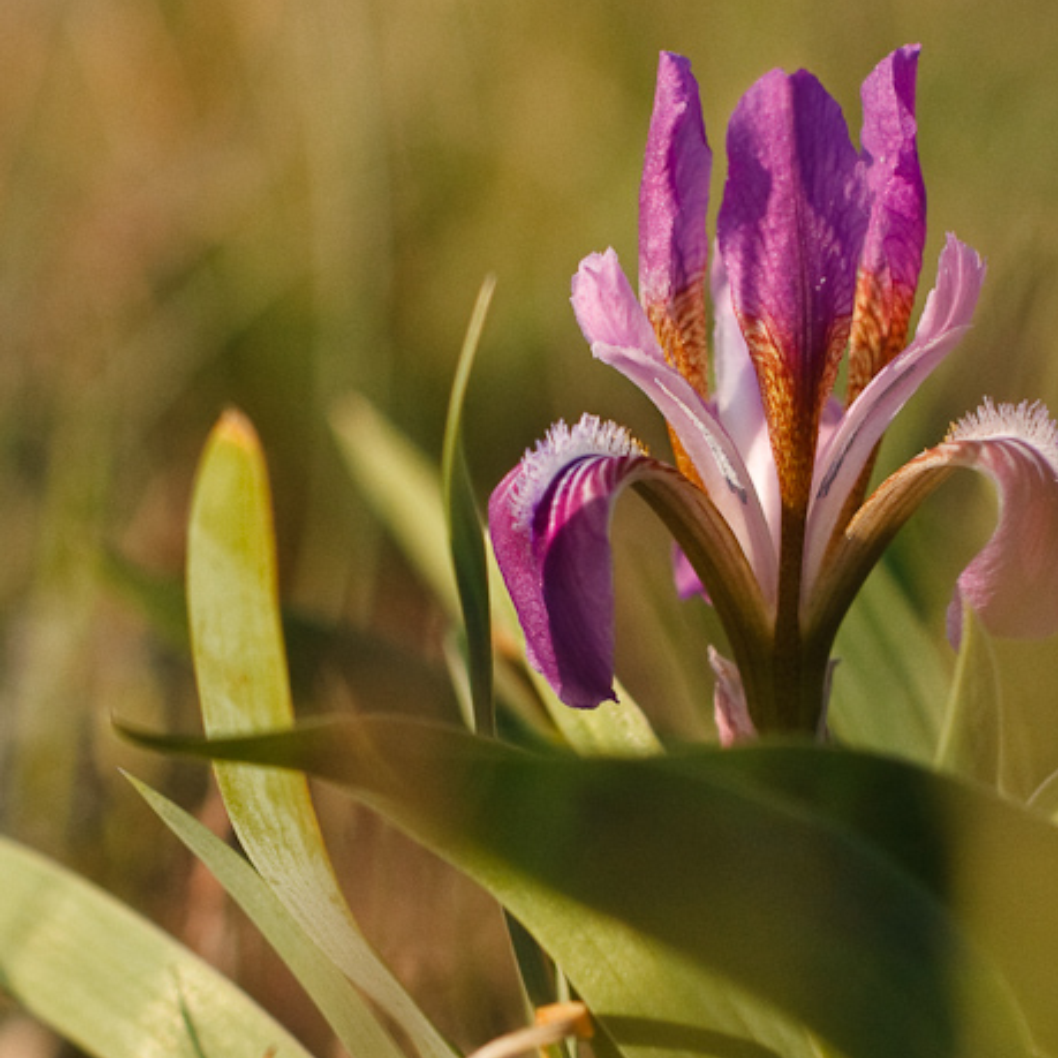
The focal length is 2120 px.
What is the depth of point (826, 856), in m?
0.18
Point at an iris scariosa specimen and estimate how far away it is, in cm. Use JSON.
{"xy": [775, 406], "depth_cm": 22.3}
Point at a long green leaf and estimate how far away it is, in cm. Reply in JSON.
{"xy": [736, 927], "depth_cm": 18.3}
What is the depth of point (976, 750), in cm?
24.9
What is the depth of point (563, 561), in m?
0.21
